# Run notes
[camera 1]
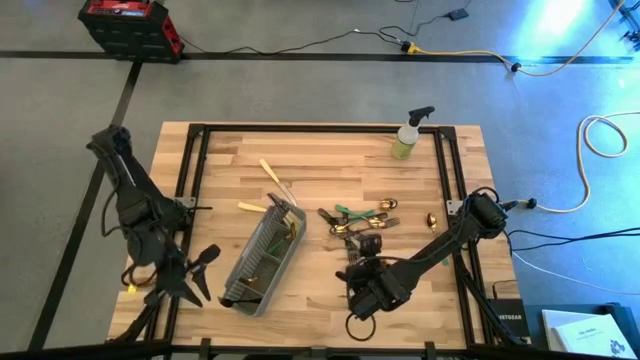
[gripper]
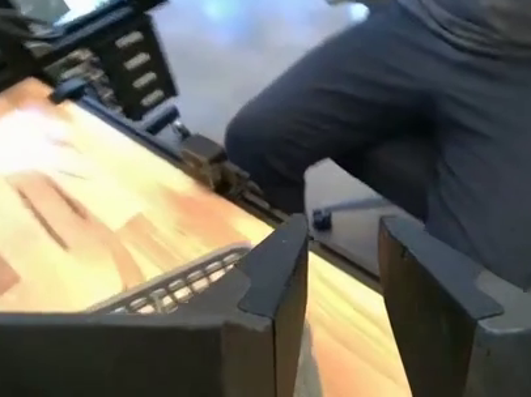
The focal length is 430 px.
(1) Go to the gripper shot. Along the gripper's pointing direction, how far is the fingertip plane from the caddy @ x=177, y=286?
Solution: Roughly 4.7 in.
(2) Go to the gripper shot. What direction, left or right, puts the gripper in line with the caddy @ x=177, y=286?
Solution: Left.
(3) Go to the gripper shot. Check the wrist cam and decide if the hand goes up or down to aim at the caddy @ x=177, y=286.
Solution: Down.
